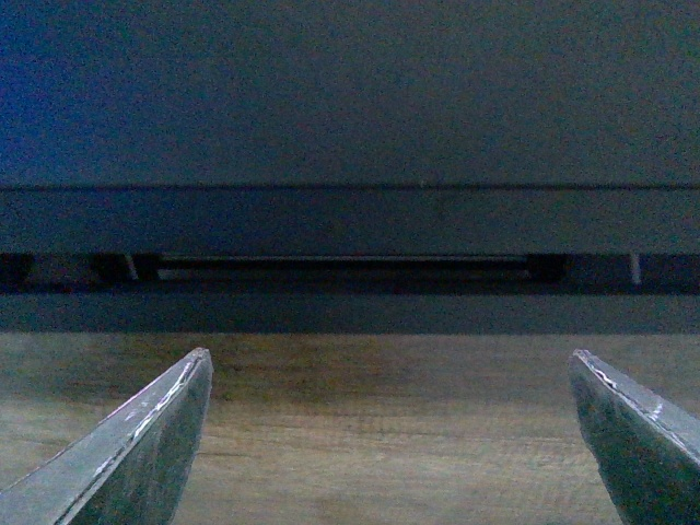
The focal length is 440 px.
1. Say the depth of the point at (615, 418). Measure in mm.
Around 84 millimeters.
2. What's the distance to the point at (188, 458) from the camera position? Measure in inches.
Around 3.6 inches.
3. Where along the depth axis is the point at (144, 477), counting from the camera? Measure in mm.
Around 74 millimeters.
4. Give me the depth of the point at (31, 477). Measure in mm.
Around 63 millimeters.
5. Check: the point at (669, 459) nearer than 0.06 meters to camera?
No.
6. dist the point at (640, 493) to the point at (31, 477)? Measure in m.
Around 0.102 meters.
